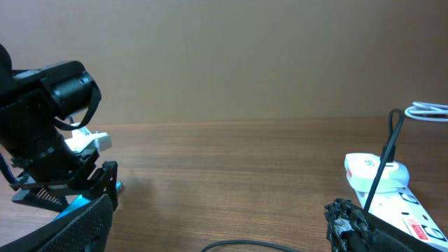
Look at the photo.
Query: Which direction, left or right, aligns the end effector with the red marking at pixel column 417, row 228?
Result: right
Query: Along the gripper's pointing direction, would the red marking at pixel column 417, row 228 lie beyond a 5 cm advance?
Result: yes
